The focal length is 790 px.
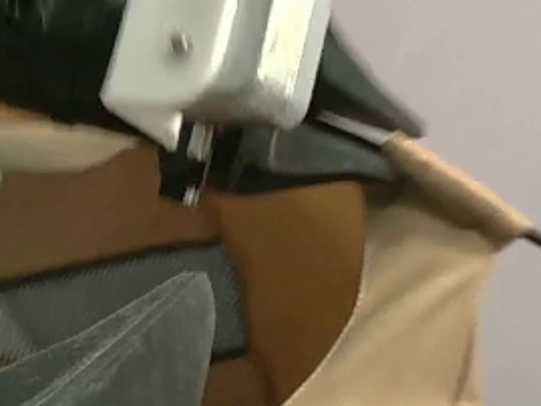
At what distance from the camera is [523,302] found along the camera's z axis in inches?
24.16

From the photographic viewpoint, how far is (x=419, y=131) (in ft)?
1.105

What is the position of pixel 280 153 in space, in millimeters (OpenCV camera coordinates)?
(4, -18, 294)

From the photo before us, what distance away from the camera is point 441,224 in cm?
33.5

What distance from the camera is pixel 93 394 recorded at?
98 mm

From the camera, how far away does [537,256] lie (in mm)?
607

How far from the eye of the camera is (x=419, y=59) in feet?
2.191

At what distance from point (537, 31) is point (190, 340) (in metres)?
0.547

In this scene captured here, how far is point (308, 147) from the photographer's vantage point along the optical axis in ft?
0.980

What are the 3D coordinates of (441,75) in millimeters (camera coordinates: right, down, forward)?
(145, -108, 657)

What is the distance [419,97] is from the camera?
2.191 ft

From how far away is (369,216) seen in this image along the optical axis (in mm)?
344

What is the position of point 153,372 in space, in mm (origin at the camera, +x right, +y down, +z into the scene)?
(-16, 25, 120)

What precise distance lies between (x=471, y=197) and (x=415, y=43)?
375 millimetres
